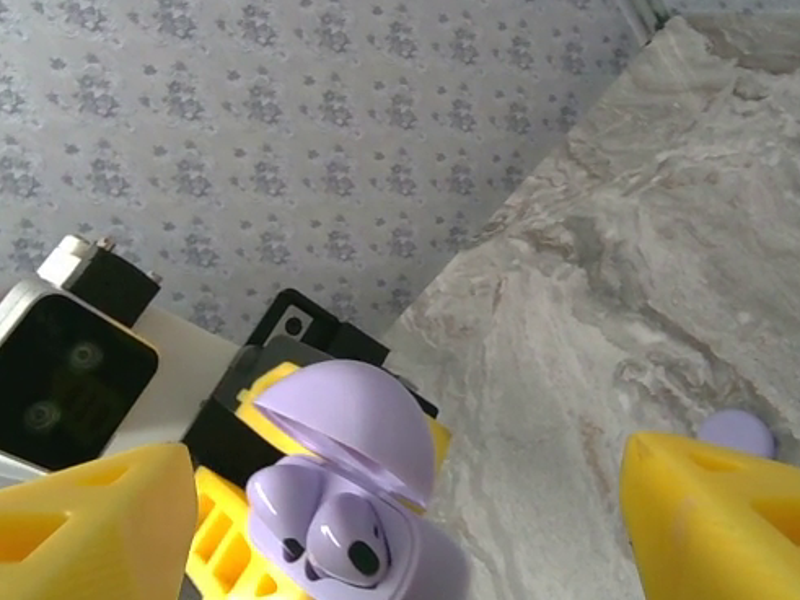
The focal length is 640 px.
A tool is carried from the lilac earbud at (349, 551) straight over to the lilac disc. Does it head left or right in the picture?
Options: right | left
right
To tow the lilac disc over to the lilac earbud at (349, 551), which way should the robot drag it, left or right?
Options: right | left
left
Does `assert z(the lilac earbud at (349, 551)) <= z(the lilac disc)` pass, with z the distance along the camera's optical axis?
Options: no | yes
yes
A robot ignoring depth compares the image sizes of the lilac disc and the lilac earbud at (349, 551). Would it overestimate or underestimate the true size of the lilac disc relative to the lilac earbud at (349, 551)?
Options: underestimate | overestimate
underestimate
